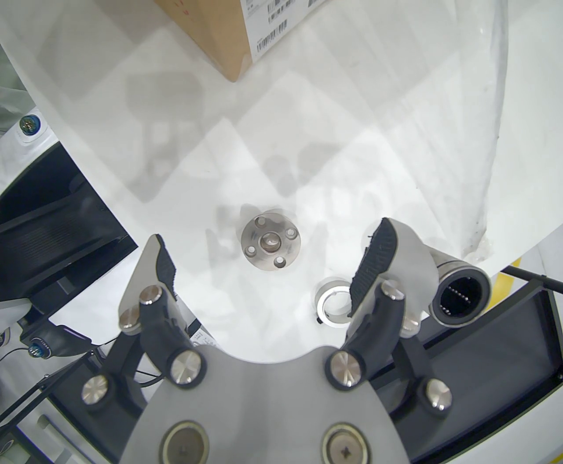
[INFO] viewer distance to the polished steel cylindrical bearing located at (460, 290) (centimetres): 16.9
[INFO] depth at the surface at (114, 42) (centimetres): 19.2
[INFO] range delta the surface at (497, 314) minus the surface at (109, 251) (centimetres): -11.6
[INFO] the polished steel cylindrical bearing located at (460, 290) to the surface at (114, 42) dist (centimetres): 39.9
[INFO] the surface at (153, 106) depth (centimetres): 20.3
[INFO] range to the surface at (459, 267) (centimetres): 14.6
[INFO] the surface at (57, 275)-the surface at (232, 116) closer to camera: surface at (232, 116)
